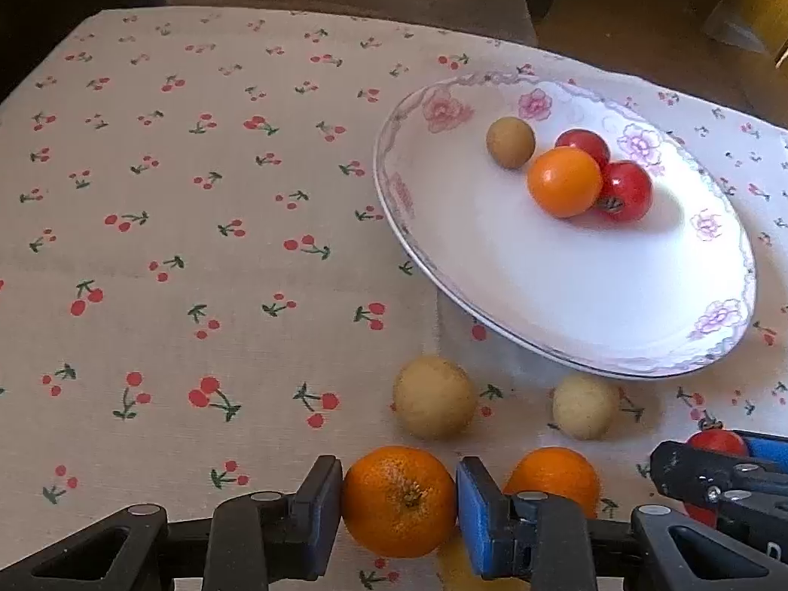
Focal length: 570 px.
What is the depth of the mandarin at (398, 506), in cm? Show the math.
Actual size ≈ 3.0 cm
Edge pixels: (398, 446), (398, 557)
Size in pixels = 557 - 446 = 111 px
Depth = focal length × actual size / size in pixels = 570 × 3.0 / 111 = 15.4 cm
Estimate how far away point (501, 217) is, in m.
0.255
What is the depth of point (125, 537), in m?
0.085
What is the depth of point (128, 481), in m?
0.170
